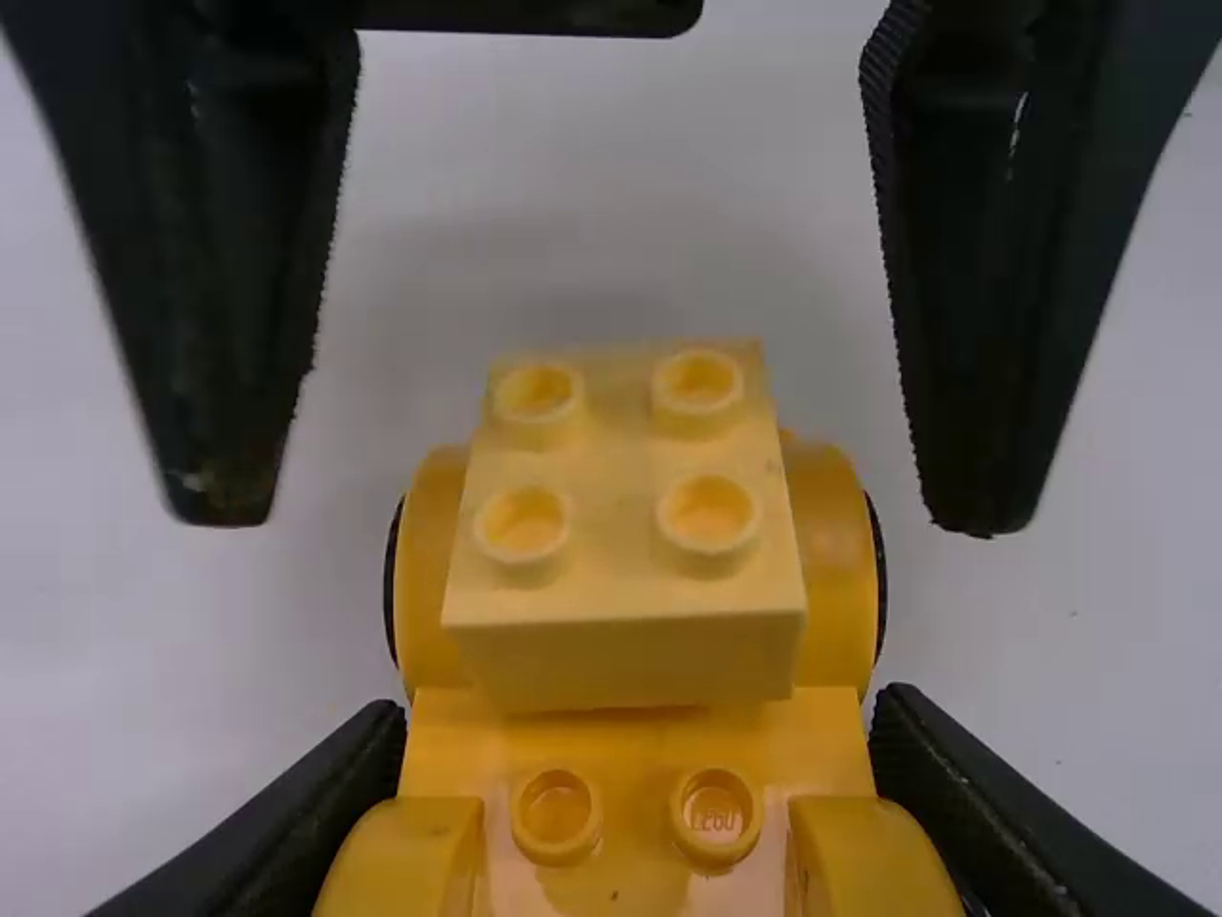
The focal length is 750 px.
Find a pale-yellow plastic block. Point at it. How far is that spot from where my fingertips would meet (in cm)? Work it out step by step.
Where the fingertips would meet: at (631, 736), depth ≈ 9.5 cm
Pale-yellow plastic block: at (625, 568), depth ≈ 6.6 cm
Ahead = object depth − fingertip depth = 6.6 − 9.5 = -2.9 cm
Right of the fingertips ≈ -0.1 cm
Down from the fingertips ≈ -2.5 cm
Total distance = √(ahead² + right² + down²) = √((-2.9)² + (-0.1)² + (-2.5)²) = 3.8 cm
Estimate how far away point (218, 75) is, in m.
0.064
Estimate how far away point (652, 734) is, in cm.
7.8
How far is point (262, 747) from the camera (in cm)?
10.3
